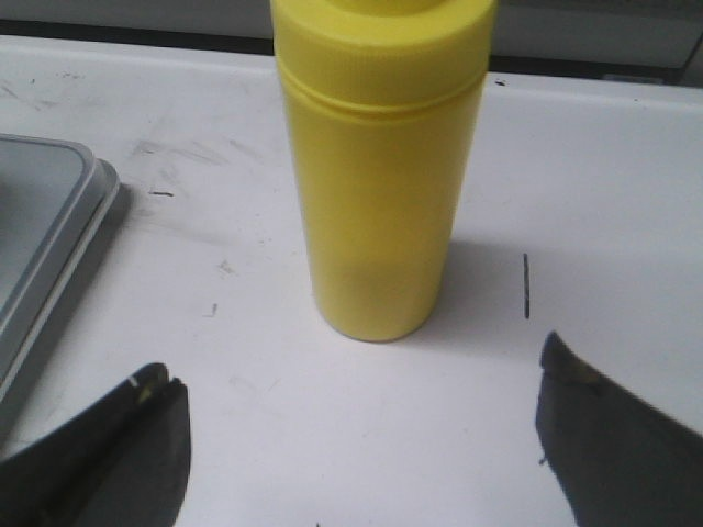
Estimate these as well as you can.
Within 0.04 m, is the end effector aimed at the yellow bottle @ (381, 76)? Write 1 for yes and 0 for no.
0
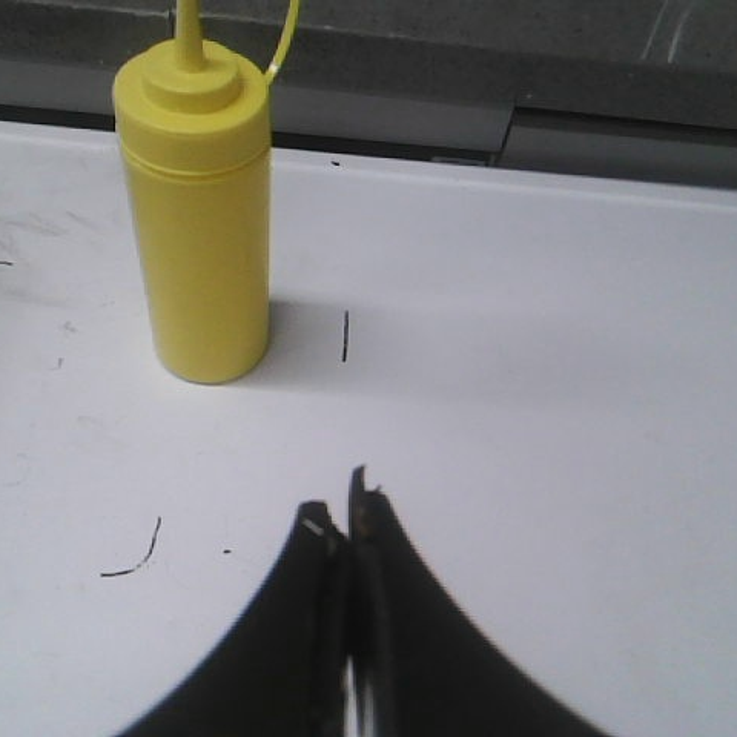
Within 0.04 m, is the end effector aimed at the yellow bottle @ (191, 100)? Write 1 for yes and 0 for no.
0
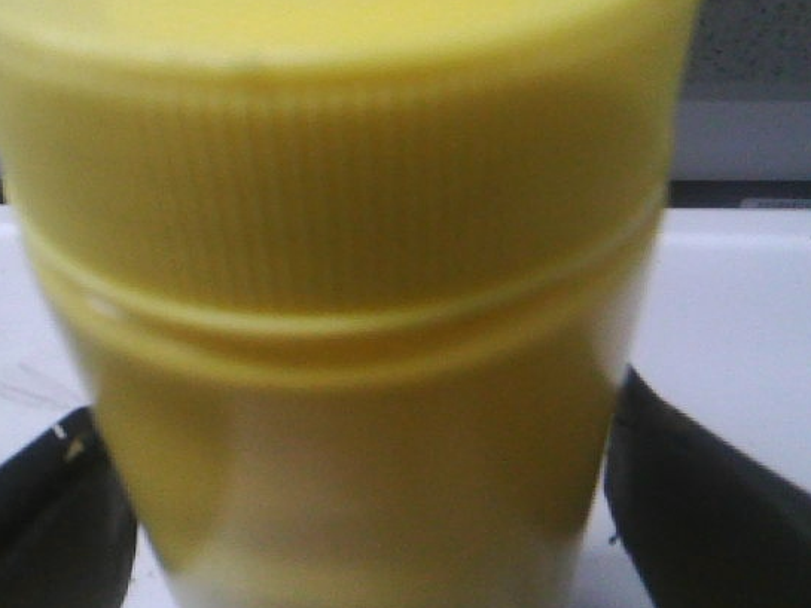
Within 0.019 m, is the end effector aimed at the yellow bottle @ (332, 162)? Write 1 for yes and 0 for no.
0
